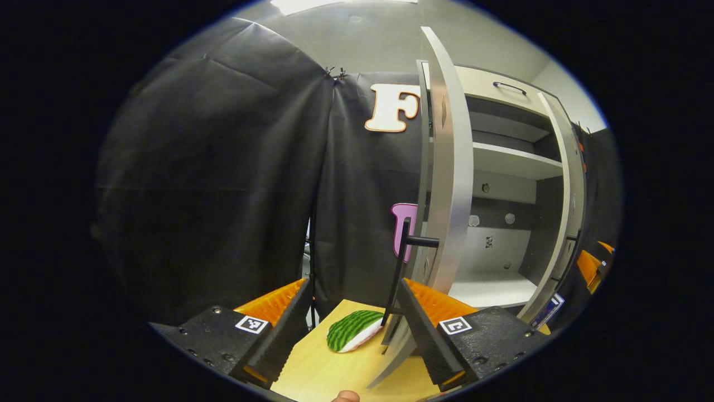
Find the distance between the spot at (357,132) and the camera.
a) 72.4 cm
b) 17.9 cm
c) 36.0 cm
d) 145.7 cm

a

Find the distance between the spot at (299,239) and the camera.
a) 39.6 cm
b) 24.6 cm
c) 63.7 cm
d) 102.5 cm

c

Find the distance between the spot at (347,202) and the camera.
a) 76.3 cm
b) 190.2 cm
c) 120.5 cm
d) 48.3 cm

a

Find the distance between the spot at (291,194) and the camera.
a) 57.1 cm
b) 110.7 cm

a

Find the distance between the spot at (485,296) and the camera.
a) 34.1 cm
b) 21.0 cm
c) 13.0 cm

a

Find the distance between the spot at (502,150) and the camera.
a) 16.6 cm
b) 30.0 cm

b

